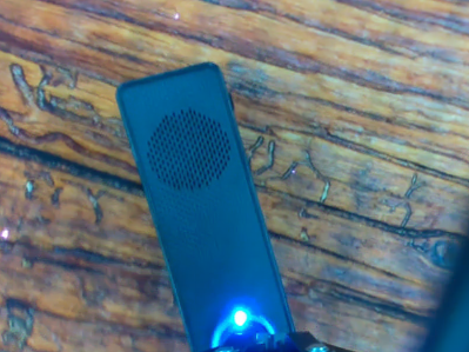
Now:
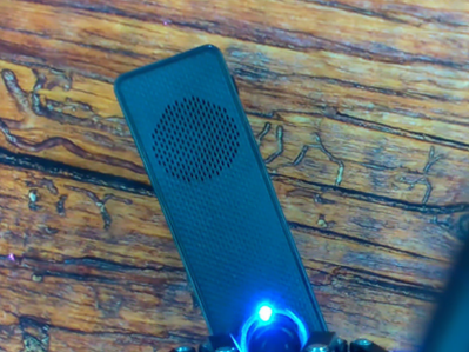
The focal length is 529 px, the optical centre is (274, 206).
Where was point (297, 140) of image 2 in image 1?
[288, 156]
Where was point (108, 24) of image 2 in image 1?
[117, 29]
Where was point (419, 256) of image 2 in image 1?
[393, 275]
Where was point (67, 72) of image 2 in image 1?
[73, 71]
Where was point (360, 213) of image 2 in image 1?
[341, 230]
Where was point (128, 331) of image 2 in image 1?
[109, 321]
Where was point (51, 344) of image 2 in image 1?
[34, 327]
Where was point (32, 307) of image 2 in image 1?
[19, 291]
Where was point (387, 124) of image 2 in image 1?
[374, 148]
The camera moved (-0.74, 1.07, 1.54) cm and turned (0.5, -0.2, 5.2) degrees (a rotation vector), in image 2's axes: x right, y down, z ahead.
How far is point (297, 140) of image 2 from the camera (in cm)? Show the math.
Match in image 1: (288, 156)
Lens distortion: small
Without the rotation = (288, 156) rotated by (-0.5, 0.2, -5.2) degrees = (285, 159)
Shift in y = 159 - 140 = 19 px
Pixels from centre = 159 - 206 = -47 px
Depth = (focal length * move down - pixels from centre * move ahead) / shift = (529 * 1.07 - (-47) * 1.54) / 19 = (566.03 - (-72.38)) / 19 = 638.41 / 19 = 33.6 cm
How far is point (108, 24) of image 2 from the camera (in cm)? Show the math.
Match in image 1: (117, 29)
Lens distortion: small
Without the rotation = (117, 29) rotated by (-0.5, 0.2, -5.2) degrees = (104, 49)
Shift in y = 49 - 24 = 25 px
Pixels from centre = 49 - 206 = -157 px
Depth = (focal length * move down - pixels from centre * move ahead) / shift = (529 * 1.07 - (-157) * 1.54) / 25 = (566.03 - (-241.78)) / 25 = 807.81 / 25 = 32.3 cm
